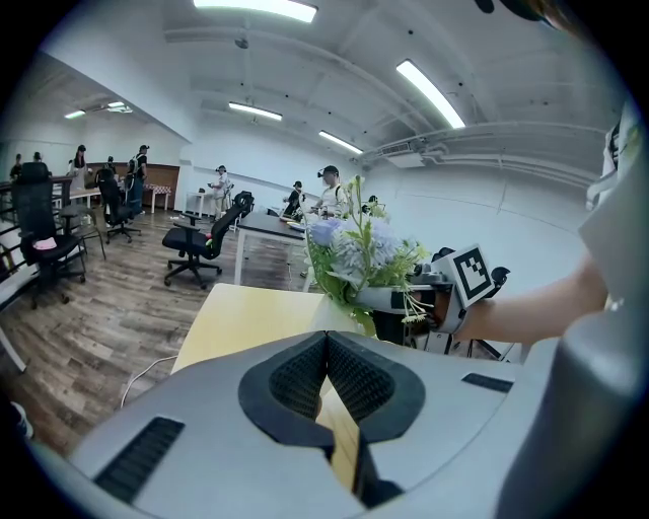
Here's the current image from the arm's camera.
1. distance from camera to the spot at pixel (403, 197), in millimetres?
4112 millimetres
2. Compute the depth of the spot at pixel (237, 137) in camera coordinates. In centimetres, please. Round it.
375 centimetres
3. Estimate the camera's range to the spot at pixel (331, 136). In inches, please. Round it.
135 inches
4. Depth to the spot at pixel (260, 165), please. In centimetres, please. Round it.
441 centimetres
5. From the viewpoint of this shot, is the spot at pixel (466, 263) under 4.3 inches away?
no
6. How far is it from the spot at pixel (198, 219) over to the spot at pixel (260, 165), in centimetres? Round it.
384 centimetres
